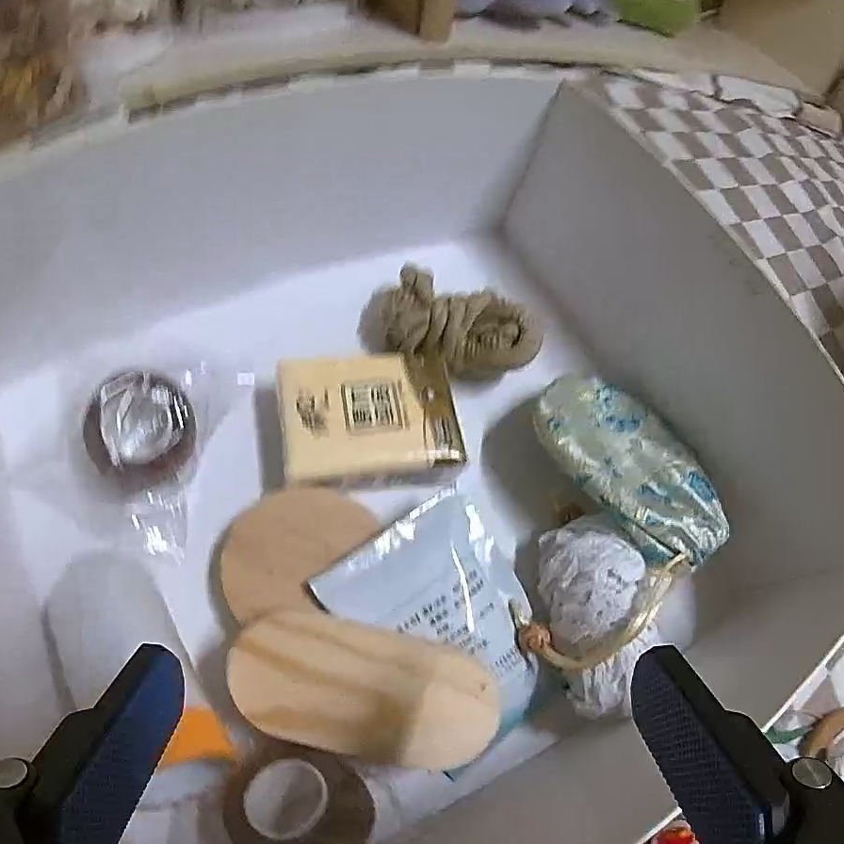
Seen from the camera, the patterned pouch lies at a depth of 246 mm.
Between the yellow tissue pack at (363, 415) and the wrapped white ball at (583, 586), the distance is 109 mm.
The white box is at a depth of 225 mm.
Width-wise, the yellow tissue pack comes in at 72 mm.
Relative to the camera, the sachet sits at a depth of 211 mm.
